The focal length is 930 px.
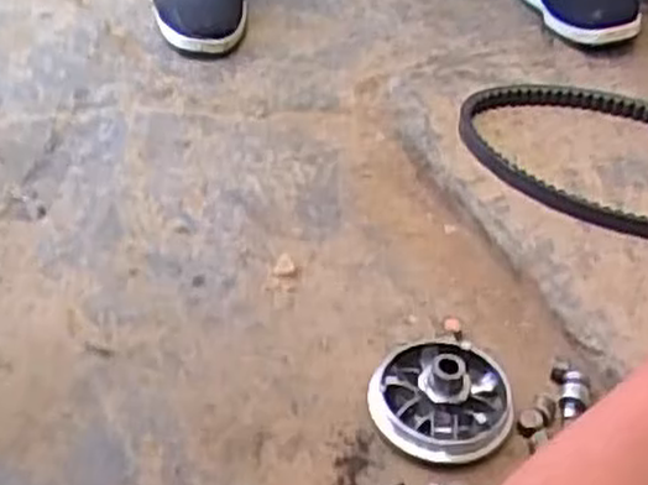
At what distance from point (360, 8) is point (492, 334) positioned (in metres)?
0.53

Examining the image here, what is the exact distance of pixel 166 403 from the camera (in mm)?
691

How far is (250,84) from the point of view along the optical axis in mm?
1011

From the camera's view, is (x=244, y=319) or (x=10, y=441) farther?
(x=244, y=319)

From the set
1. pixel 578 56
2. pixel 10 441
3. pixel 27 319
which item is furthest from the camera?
pixel 578 56

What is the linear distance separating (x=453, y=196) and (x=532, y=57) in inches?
10.09

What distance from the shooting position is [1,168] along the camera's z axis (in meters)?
0.89

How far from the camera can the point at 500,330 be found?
2.472 feet

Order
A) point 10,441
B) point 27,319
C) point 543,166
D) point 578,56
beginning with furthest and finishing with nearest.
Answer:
point 578,56 → point 543,166 → point 27,319 → point 10,441

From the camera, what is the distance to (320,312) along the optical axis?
2.534 feet

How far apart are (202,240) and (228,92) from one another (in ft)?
0.79

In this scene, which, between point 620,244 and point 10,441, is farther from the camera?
point 620,244

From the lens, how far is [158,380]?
0.71 m

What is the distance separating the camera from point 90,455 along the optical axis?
2.142 feet

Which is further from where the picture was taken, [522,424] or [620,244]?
[620,244]

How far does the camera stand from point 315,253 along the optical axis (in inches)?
32.29

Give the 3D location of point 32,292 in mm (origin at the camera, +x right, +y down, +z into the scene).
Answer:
(-235, 40, 774)

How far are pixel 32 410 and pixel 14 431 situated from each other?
0.02 m

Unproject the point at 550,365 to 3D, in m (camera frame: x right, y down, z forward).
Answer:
(0.178, 0.096, 0.727)

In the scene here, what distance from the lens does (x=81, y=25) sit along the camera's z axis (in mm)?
1084

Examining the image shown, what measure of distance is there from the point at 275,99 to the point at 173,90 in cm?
11.0

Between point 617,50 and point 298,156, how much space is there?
1.223 ft

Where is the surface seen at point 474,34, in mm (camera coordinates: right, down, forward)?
(178, -247, 1091)
